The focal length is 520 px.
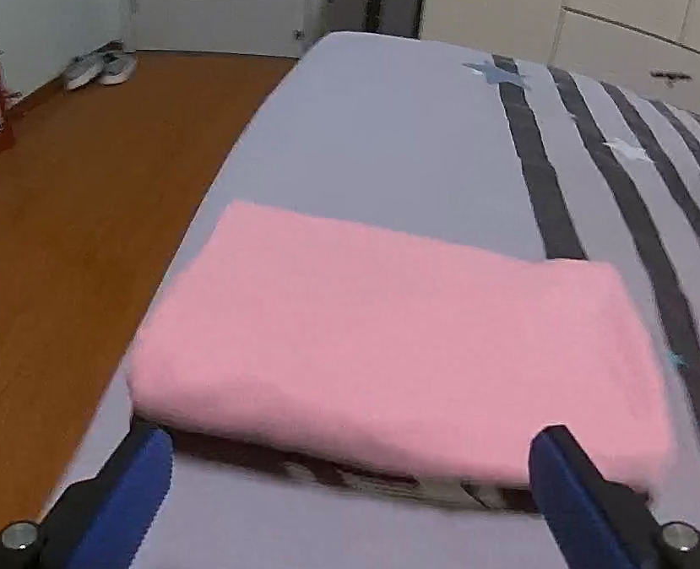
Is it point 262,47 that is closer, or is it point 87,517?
point 87,517

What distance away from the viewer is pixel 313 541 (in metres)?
0.241

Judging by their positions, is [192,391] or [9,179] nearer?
[192,391]

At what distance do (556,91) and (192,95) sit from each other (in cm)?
133.5

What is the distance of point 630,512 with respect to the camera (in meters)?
0.074

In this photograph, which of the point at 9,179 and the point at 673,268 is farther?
the point at 9,179

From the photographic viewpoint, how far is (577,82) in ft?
2.545

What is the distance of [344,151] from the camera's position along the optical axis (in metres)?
0.521

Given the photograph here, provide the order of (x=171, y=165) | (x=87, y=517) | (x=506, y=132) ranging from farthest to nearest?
(x=171, y=165)
(x=506, y=132)
(x=87, y=517)

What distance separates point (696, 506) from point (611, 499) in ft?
0.881

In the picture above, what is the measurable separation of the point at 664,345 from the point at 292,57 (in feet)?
6.339

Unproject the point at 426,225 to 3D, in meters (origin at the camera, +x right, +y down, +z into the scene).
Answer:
(0.066, -0.050, 0.441)

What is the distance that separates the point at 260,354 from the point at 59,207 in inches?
46.99

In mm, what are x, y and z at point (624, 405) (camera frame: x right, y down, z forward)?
(152, 67, 255)

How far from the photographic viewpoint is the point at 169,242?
113.0 centimetres

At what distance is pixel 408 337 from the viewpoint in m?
0.276

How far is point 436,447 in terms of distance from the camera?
23.3 centimetres

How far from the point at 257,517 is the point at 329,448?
61 mm

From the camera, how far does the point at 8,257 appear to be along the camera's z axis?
104.0cm

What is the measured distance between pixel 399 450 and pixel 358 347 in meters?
0.059

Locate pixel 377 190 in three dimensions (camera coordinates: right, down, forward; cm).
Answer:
(2.5, -8.6, 47.2)

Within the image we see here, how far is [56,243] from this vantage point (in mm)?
1089

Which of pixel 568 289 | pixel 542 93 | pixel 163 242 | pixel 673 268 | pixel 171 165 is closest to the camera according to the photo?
pixel 568 289
